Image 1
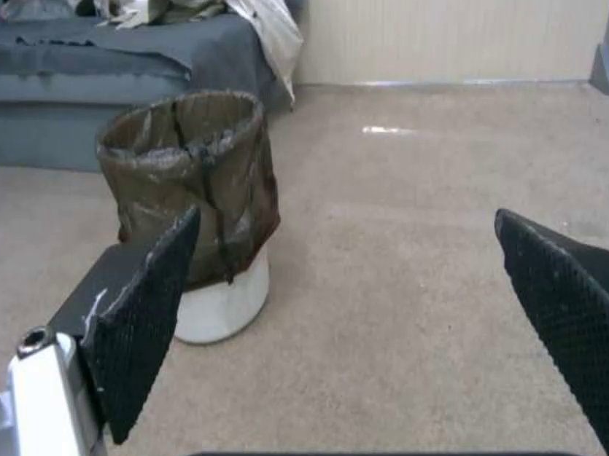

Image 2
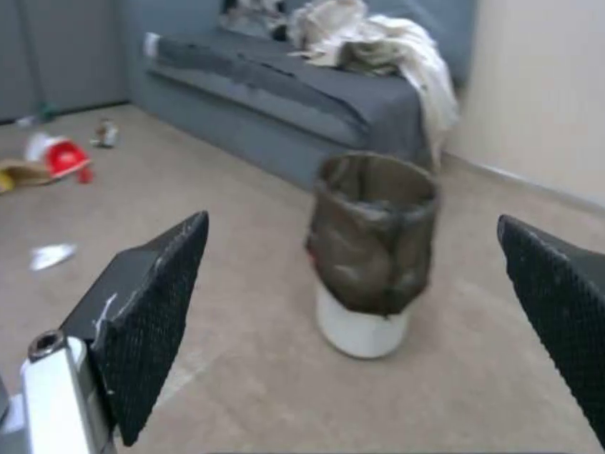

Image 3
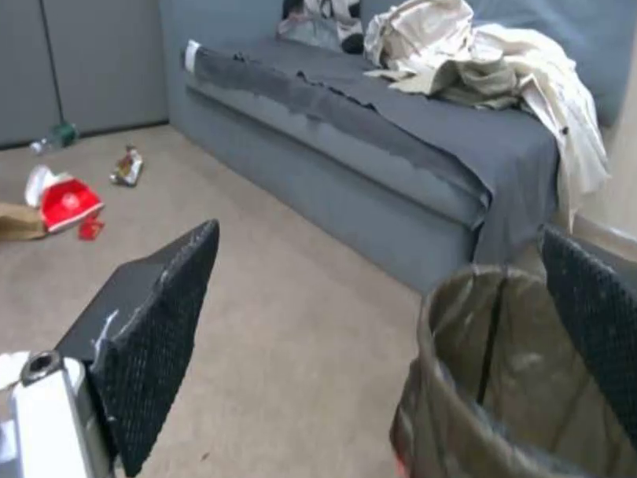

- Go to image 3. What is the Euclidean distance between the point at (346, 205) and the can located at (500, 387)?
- 55.6 cm
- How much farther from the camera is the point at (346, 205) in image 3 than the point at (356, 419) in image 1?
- 55.0 cm
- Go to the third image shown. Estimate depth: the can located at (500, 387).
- 49.8 cm
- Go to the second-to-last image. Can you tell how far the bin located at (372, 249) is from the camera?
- 57.1 cm
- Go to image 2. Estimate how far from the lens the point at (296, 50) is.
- 154.8 cm
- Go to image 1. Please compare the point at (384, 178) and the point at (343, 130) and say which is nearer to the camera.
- the point at (384, 178)
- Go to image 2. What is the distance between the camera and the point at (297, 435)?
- 54.0 cm
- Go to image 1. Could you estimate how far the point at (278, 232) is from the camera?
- 76.4 cm
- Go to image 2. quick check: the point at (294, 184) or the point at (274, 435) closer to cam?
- the point at (274, 435)
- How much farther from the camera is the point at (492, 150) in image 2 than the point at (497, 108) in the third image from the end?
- 32.0 cm
